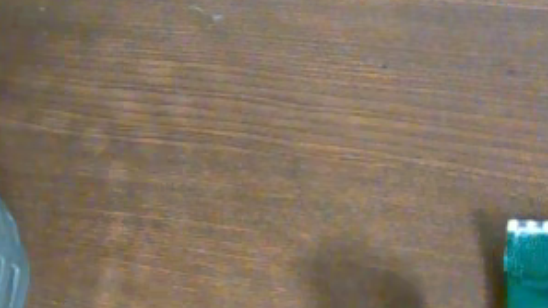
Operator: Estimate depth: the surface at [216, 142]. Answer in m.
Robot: 0.346 metres
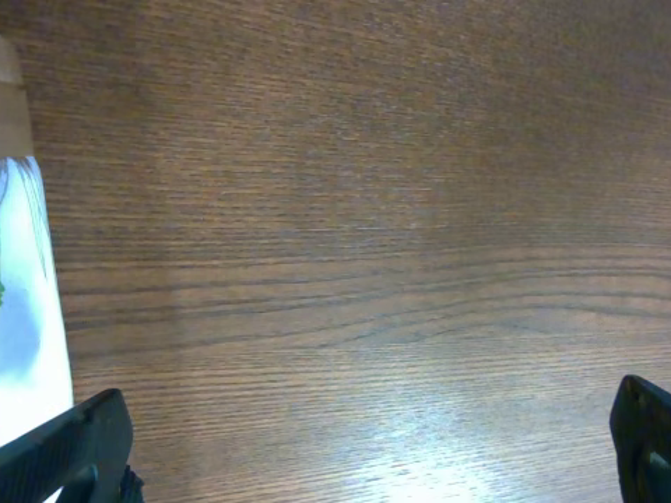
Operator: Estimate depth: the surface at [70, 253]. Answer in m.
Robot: 0.146 metres
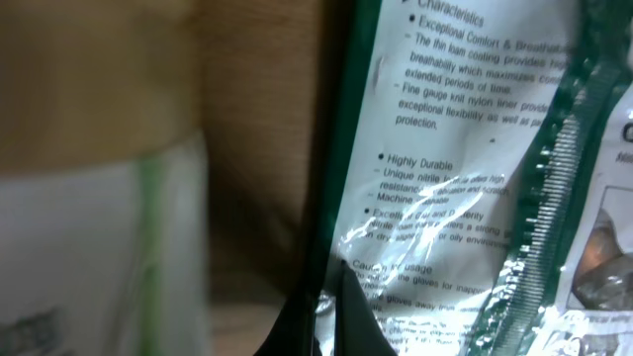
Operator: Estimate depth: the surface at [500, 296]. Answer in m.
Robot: 0.102 metres
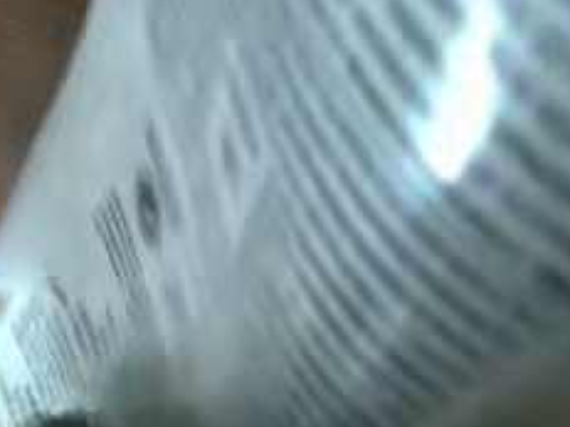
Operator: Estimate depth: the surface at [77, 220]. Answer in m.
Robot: 0.126 metres
